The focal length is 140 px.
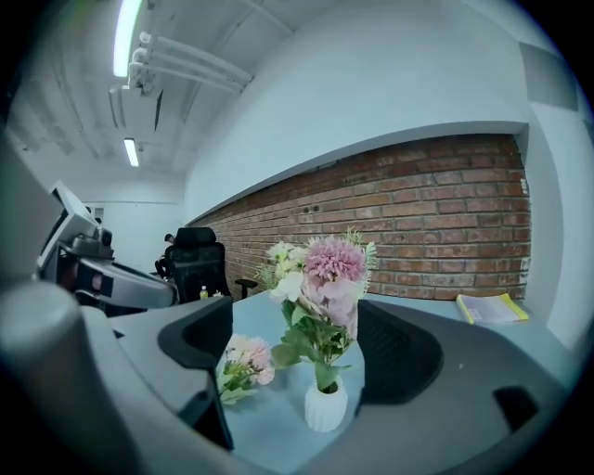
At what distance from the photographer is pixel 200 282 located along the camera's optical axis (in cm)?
101.5

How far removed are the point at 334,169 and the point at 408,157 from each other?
36.7 centimetres

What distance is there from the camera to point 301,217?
2.844 feet

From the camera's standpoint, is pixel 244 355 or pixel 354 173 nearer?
pixel 244 355

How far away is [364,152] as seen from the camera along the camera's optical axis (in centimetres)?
59.1

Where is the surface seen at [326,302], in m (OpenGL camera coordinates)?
(0.025, -0.057, -0.106)

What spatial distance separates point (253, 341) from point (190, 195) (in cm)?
363.6

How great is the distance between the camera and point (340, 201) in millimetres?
696

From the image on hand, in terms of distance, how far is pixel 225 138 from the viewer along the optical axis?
55.06 inches

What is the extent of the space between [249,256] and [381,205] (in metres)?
1.158

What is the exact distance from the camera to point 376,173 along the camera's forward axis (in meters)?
0.567

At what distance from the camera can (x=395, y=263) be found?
1.739 feet

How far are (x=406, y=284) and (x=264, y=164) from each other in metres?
1.053

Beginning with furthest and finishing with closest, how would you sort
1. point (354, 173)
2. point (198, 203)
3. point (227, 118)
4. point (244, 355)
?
point (198, 203), point (227, 118), point (354, 173), point (244, 355)

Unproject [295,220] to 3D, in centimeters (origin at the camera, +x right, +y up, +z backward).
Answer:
(-0.2, 8.4, -89.6)

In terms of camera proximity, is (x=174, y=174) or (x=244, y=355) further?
(x=174, y=174)

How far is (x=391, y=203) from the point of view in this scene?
53.6 cm
